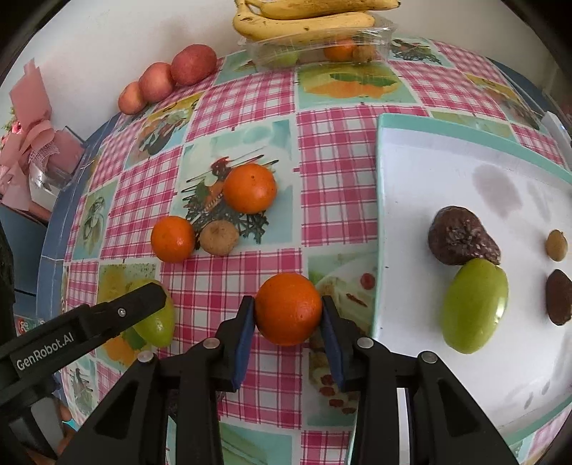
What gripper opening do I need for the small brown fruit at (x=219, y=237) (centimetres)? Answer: I'd estimate 2.4 cm.
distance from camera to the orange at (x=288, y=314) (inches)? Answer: Estimated at 3.5 in.
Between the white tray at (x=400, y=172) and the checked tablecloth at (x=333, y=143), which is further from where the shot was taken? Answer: Farther: the checked tablecloth
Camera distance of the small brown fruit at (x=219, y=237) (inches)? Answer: Close to 5.3 in.
